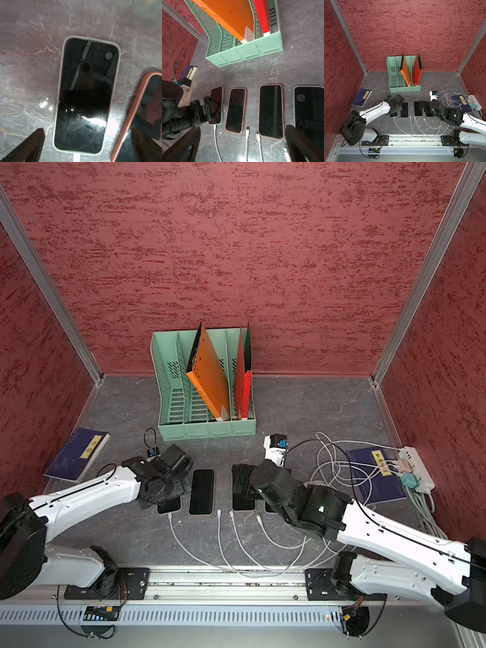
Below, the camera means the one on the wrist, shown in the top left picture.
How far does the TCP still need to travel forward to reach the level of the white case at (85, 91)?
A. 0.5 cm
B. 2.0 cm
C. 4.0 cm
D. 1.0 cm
C. 4.0 cm
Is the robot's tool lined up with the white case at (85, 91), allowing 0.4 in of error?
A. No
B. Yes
A. No
